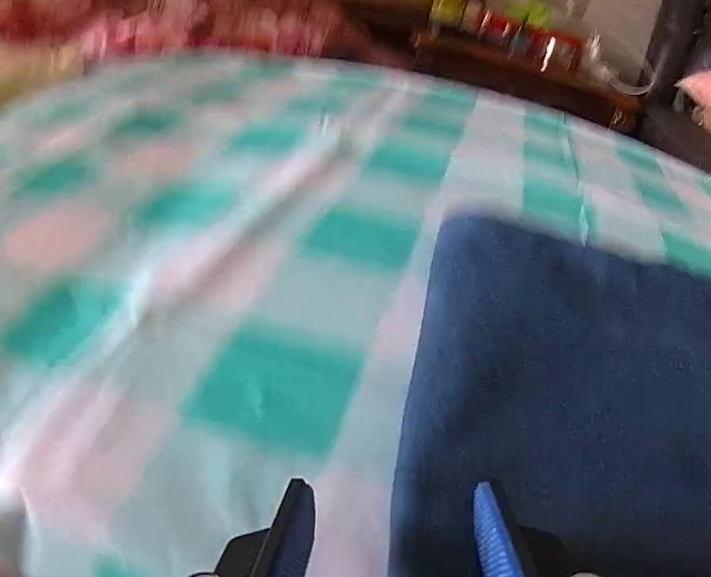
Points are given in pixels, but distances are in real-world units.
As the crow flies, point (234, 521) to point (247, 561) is 6.9 cm.
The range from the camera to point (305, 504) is 10.7 cm.
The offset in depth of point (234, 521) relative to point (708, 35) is -84.4 cm.
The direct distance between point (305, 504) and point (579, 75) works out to 132.7 cm.
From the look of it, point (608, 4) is 125.6 cm from the camera.
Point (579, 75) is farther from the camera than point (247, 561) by 104.6 cm.
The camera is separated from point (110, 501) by 14.2 cm.
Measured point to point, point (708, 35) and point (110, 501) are 154.6 cm apart.
